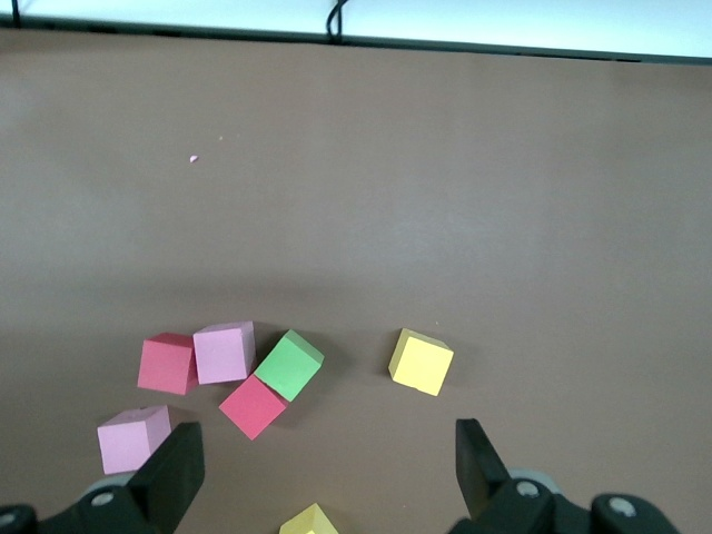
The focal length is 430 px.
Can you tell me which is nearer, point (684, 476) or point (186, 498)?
point (186, 498)

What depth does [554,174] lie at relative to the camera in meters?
0.573

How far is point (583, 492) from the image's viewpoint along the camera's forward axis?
587 mm

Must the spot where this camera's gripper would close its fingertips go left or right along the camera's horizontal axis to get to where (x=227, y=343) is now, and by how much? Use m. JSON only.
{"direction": "left", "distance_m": 0.148}

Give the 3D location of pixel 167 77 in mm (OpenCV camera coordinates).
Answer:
(-256, -256, 571)

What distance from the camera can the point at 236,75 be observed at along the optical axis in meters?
0.570

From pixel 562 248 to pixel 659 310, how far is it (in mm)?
158

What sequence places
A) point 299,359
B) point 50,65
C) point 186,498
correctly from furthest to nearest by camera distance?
1. point 50,65
2. point 299,359
3. point 186,498

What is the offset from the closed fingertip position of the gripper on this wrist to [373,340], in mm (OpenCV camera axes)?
(30, 38, 418)

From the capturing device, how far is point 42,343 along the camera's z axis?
58.3 centimetres

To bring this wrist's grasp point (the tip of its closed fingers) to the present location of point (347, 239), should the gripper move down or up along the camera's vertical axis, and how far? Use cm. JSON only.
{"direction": "up", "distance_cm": 9.8}

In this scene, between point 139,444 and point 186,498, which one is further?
point 139,444

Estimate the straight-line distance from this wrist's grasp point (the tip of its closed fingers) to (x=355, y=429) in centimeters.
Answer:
45.2

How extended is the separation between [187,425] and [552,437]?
22.69 inches

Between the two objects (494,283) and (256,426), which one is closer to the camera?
(256,426)

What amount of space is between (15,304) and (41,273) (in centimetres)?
5.7

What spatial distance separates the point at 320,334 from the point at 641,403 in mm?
448

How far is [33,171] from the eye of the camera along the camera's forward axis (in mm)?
575

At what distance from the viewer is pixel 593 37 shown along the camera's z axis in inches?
22.39

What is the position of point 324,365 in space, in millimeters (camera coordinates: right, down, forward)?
(-46, 131, 583)

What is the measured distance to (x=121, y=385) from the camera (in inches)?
23.03

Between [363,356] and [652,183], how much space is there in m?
0.454

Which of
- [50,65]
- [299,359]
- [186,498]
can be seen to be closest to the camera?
[186,498]

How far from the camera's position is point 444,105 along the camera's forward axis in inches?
22.47

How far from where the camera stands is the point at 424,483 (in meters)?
0.588

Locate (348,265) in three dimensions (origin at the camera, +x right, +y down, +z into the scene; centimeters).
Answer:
(-1.3, -0.5, 57.8)

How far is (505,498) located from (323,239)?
1.613 ft
